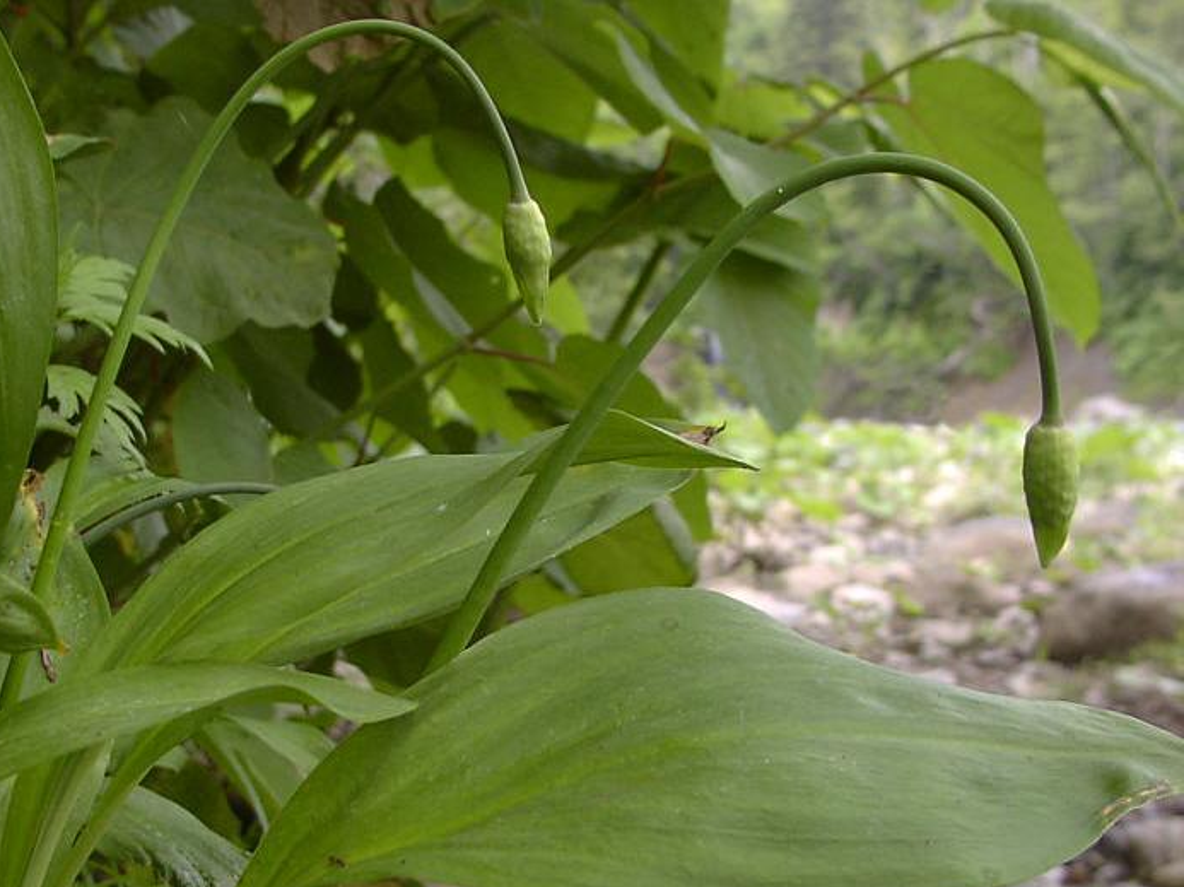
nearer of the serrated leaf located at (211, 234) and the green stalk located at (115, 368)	green stalk
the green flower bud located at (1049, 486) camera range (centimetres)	45.7
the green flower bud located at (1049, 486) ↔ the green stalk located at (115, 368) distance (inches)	7.9
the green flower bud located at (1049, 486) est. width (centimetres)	1.1
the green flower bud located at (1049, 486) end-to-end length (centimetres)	2.9
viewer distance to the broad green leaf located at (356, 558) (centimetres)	48.7
